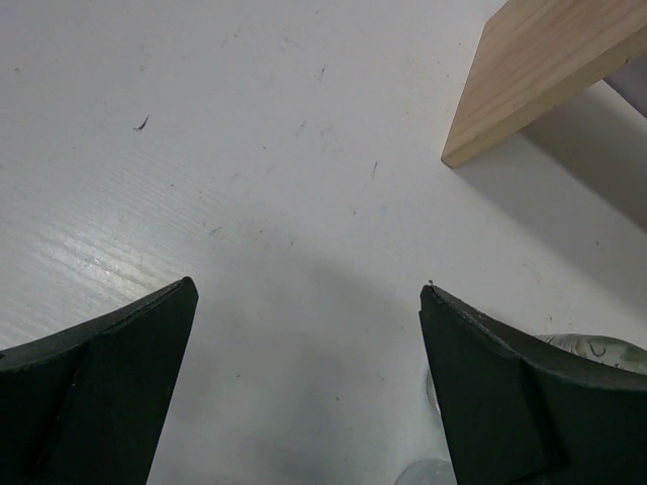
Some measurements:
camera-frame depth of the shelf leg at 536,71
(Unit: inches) 10.7 in
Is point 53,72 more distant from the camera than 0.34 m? No
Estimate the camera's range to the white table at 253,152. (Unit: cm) 26.7 cm
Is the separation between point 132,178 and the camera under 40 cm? Yes
